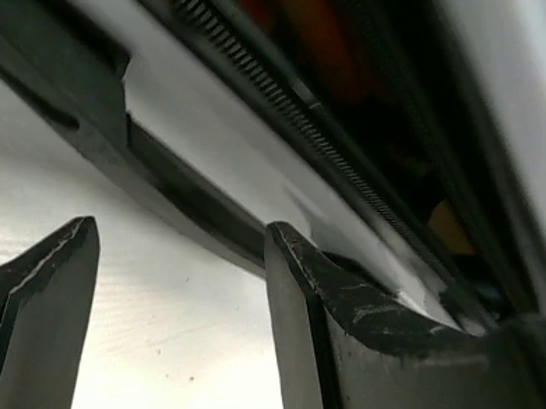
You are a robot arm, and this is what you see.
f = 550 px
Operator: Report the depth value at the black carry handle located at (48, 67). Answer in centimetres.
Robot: Close to 11.6 cm.
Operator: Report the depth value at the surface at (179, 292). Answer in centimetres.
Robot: Close to 25.4 cm.
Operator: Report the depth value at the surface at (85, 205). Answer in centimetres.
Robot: Close to 20.9 cm.
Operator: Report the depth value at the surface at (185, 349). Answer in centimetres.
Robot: Close to 26.0 cm.
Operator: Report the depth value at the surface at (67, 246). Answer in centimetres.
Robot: Close to 11.6 cm.
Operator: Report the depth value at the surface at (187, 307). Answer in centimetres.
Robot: Close to 26.0 cm.
